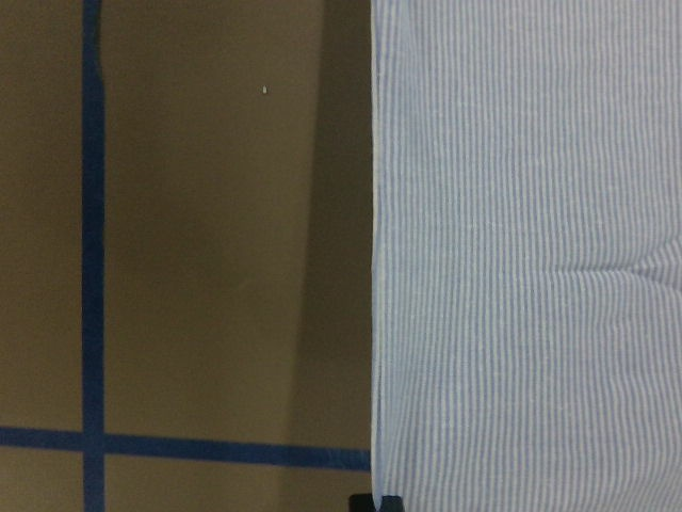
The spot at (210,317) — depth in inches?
approximately 8.5 in
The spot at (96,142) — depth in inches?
approximately 8.3 in
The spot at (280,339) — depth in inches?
approximately 8.5 in
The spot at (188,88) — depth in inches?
approximately 8.2 in
